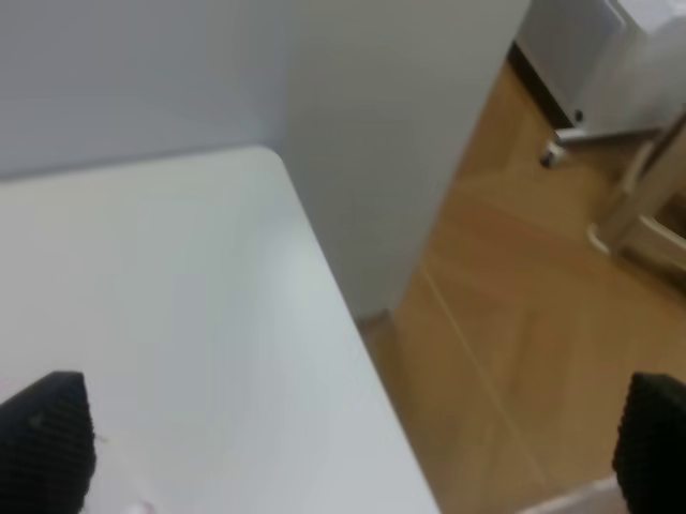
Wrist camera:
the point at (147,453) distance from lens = 54.3cm
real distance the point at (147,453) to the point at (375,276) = 63.4cm
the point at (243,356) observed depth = 60.9cm
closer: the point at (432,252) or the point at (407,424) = the point at (407,424)
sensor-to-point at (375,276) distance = 112.2cm
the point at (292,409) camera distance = 58.5cm
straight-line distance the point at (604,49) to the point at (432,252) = 65.4cm
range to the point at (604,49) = 159.4cm
